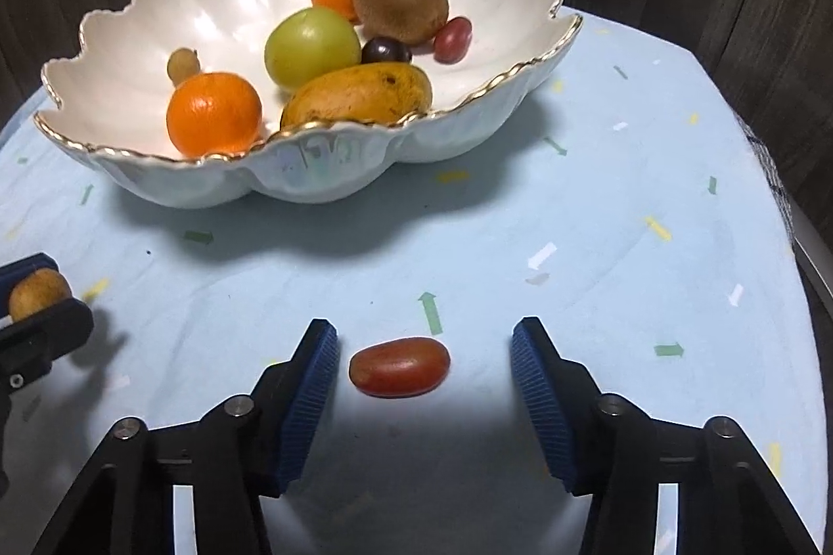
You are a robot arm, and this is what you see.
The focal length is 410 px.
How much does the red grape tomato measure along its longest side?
I'd put the red grape tomato at 31 millimetres.
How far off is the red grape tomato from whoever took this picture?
Roughly 112 millimetres from the viewpoint.
